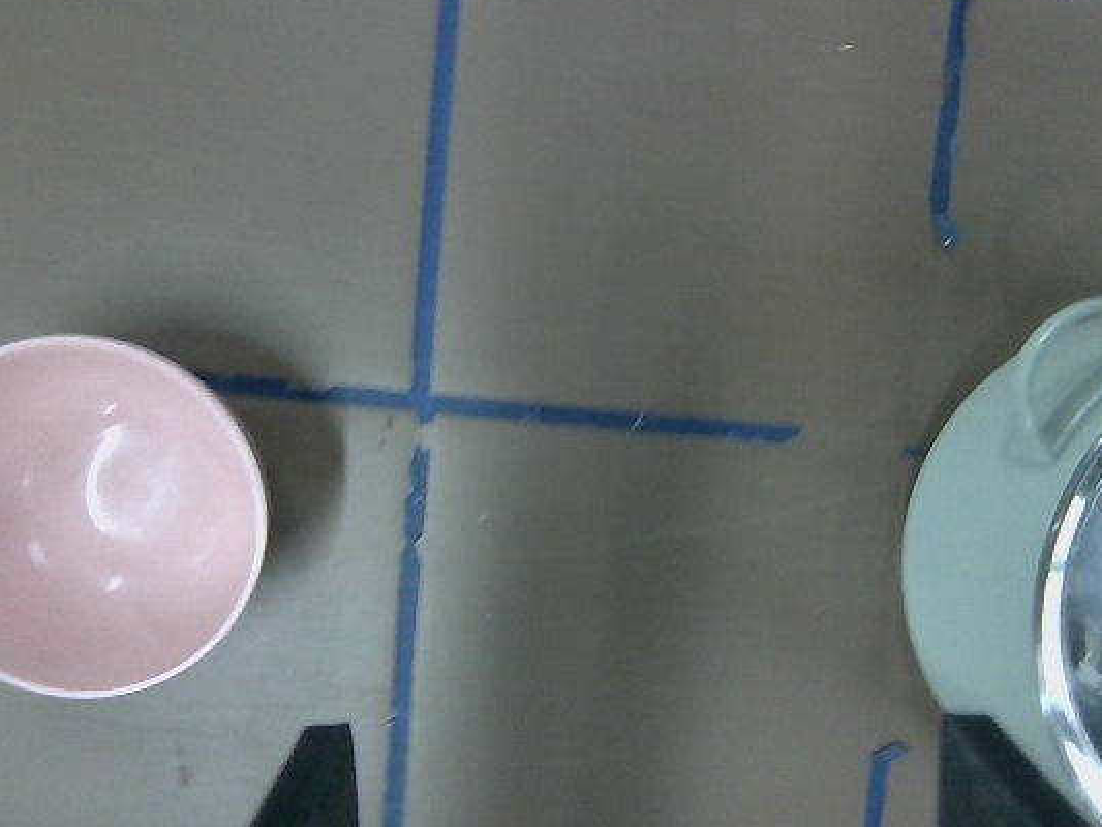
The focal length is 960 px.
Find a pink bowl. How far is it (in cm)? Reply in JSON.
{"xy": [85, 501], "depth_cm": 44.5}
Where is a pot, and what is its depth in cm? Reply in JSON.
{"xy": [1063, 528], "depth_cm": 35.1}
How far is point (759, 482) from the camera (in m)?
0.471
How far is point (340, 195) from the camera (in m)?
0.453
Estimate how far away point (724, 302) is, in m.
0.466
